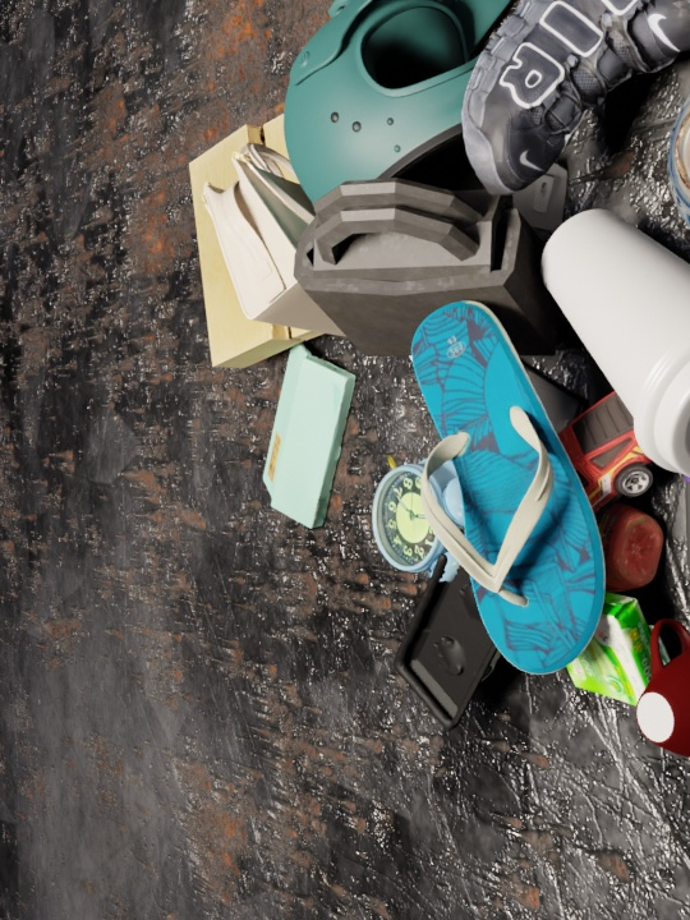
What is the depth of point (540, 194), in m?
0.982
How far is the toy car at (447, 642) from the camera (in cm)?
105.8
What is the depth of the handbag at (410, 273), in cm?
95.0
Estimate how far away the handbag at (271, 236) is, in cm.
111.7
